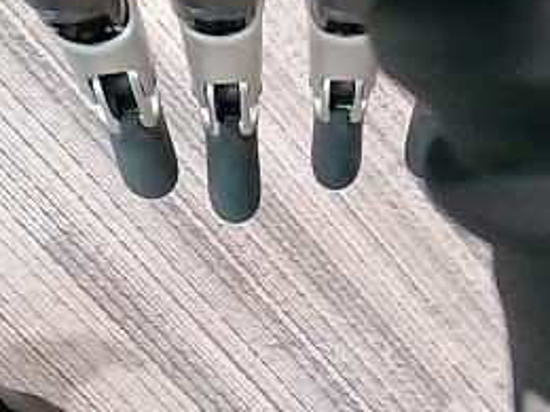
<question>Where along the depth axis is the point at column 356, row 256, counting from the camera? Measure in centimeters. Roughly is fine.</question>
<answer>I'd say 51 cm.</answer>
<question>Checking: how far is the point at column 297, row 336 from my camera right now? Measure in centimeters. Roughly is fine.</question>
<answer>48 cm from the camera.</answer>
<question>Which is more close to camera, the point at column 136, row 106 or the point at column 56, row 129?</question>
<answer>That would be the point at column 136, row 106.</answer>
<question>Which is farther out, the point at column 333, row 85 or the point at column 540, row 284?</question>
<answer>The point at column 333, row 85, I'd say.</answer>
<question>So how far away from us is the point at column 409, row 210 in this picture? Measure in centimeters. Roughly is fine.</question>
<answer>Roughly 54 cm.</answer>
